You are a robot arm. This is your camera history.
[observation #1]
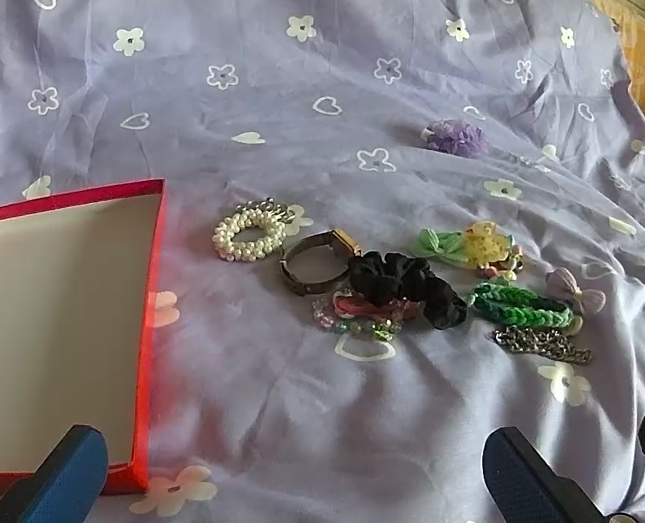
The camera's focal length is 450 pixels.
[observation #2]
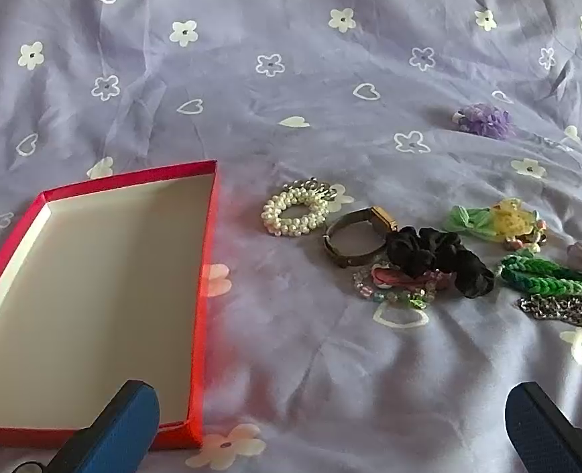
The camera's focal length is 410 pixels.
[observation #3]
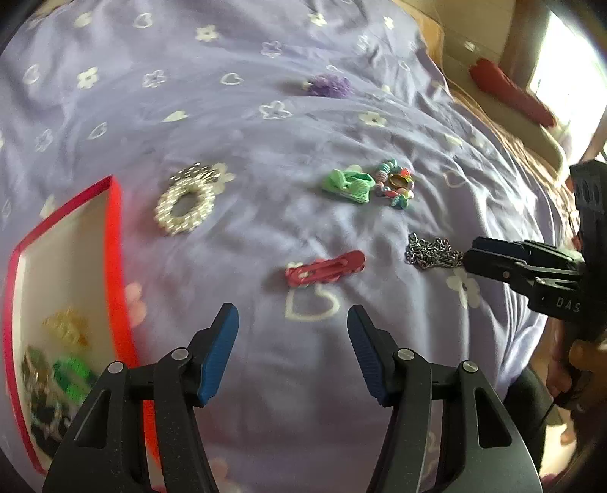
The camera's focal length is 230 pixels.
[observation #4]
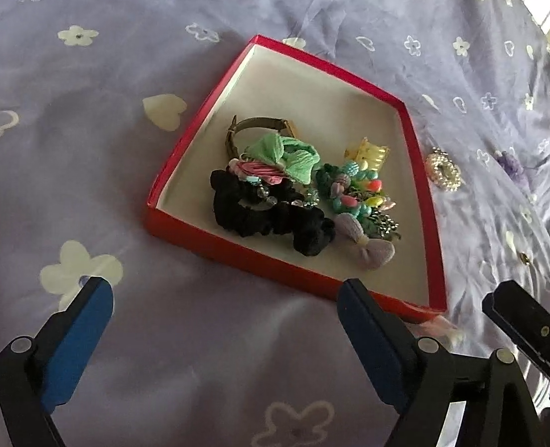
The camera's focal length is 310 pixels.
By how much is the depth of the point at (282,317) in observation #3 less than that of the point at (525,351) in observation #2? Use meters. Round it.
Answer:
0.08
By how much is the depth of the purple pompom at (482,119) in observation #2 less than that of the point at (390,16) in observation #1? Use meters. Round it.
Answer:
0.12
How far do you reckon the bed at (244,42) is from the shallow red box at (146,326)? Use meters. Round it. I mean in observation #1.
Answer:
0.48
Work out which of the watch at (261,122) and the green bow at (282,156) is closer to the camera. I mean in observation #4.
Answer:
green bow
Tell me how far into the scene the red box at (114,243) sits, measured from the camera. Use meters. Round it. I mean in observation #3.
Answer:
0.16
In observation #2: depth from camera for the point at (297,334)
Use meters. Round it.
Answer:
0.26
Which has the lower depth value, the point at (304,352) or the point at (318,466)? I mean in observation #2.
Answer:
point at (318,466)
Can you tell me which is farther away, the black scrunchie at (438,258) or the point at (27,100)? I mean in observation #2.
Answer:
point at (27,100)
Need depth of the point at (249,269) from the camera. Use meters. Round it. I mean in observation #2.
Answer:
0.32
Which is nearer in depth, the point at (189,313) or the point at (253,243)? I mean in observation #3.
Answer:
point at (189,313)
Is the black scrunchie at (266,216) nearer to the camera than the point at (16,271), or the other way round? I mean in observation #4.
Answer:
point at (16,271)
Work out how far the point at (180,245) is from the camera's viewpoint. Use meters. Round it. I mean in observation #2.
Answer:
0.34
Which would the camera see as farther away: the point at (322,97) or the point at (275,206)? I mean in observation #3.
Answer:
point at (322,97)
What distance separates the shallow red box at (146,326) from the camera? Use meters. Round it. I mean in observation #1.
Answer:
0.24
